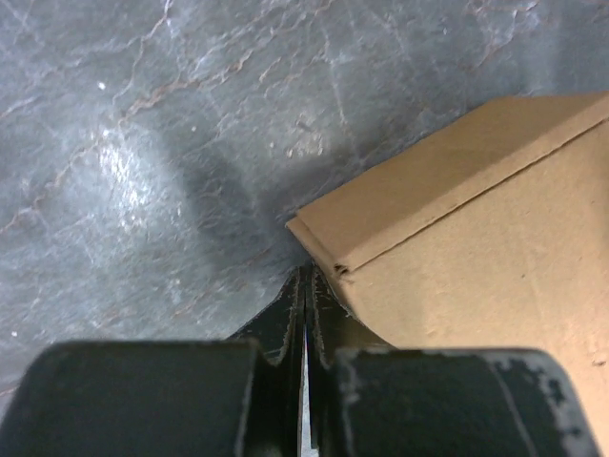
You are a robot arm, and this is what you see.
how far away is pixel (222, 209) from the camera in this shot
Answer in cm.
13.6
How far into the scene is pixel (167, 293), counting from the camera in cm?
14.1
How far is pixel (308, 209) from pixel (103, 288) in cm?
7.9
Need to know the nearer one: pixel (103, 288) or pixel (379, 335).
pixel (379, 335)
How far from the camera would you say pixel (152, 276) is in cm?
13.8
How far would I have to move to get from pixel (477, 325) to pixel (379, 335) in a straight line in cm?
3.3
